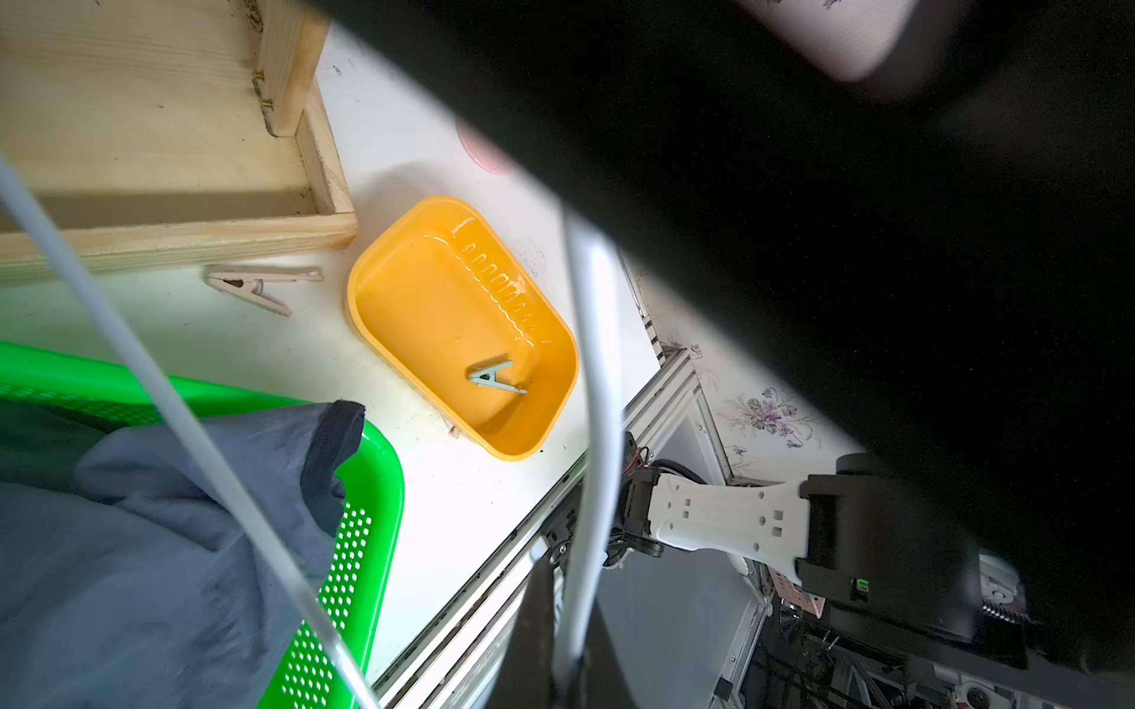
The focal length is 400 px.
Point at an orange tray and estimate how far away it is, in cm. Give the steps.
Location: (451, 311)
Edges: (415, 384), (528, 275)
Span in pixels = √((528 - 415)² + (384 - 275)²) = 157 px
Physical span ≈ 16.1 cm
Distance from the camera = focal length · physical span / span in pixels = 400 · 16.1 / 157 = 41.0 cm
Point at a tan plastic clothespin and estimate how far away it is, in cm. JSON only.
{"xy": [238, 282], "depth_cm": 32.3}
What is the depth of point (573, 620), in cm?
6.9
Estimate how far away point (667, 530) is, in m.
0.395
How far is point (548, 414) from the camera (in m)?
0.451
